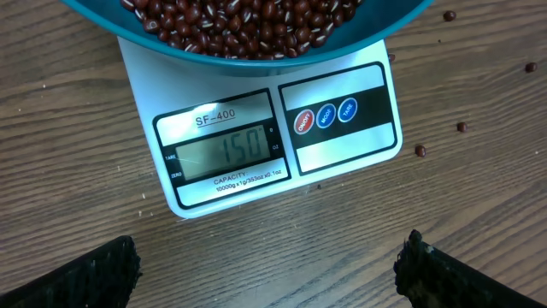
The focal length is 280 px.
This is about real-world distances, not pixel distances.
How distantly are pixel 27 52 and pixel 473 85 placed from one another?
29.7 centimetres

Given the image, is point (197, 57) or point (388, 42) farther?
point (388, 42)

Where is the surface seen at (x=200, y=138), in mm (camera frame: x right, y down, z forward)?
(-43, -10, 159)

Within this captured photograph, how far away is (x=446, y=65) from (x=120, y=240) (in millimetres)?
228

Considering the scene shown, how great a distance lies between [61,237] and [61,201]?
0.022 m

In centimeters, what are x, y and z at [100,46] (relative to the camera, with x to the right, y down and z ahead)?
(-10.7, -6.6, 16.9)

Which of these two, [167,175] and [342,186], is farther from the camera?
[342,186]

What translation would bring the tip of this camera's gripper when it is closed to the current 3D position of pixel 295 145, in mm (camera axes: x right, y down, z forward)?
(13, -40, 73)

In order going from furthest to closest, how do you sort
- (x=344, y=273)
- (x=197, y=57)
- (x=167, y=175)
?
(x=344, y=273) > (x=167, y=175) > (x=197, y=57)

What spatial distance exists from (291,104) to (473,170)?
0.148 m

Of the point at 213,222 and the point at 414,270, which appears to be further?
the point at 213,222

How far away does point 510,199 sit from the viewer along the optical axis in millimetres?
208

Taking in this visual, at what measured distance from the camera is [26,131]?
163 millimetres

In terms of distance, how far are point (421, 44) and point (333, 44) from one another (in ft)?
0.351

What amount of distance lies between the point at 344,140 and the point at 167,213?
120 mm

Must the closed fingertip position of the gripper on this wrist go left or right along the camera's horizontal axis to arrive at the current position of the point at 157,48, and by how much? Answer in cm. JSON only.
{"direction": "left", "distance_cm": 3.1}

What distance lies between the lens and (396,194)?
195 millimetres

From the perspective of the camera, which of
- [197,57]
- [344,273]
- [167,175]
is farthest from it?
[344,273]

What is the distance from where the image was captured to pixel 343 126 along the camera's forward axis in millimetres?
172

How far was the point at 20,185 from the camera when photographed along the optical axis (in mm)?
162

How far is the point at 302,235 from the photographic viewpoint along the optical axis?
185 millimetres

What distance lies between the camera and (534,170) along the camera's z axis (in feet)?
0.691

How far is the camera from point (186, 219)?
6.90 inches

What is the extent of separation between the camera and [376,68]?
0.561ft

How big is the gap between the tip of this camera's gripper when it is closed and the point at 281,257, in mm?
95

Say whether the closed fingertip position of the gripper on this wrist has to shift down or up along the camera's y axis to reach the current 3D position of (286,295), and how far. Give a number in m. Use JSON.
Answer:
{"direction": "down", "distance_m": 0.060}

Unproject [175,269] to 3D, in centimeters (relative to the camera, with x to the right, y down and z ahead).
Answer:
(-6.3, 7.2, 17.4)
